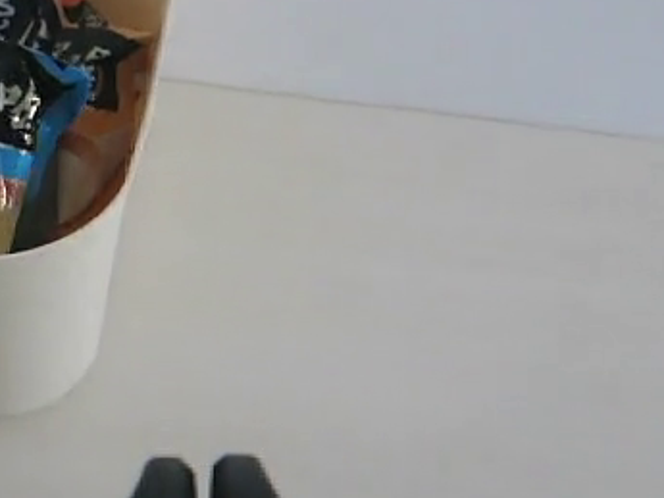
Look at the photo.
is the spot at 537,20 closer than 0.38 m to the camera
No.
Tell me whether the spot at 220,323 is closer to the camera than the spot at 239,122.
Yes.
Distance of the spot at 659,254 relative to the spot at 220,323 (meters)?
0.261
Depth check: is the spot at 659,254 in front of the spot at 522,425 from the camera's point of view?
No.
Tell me how far into the scene the spot at 484,245 sits, measured from the camera. In meters, please.
0.550
Need depth of the spot at 460,285 from the camera. In meters, please.
0.529
I'd like to know the distance between the spot at 460,285 and the spot at 537,20. In meters, please.
0.149
